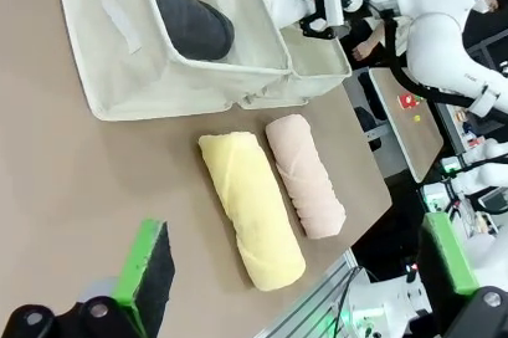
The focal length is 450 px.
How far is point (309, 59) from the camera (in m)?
0.975
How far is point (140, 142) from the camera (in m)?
0.523
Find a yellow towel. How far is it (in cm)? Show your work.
Location: (236, 163)
Opposite edges: (226, 134), (284, 286)
Span in the image = √((284 - 226)² + (286 - 134)²) = 163 px
Real span ≈ 21.3 cm
Depth = focal length · real span / span in the image = 450 · 21.3 / 163 = 58.8 cm
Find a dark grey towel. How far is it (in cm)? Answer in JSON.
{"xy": [200, 32], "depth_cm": 60.4}
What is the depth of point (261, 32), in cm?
68.9
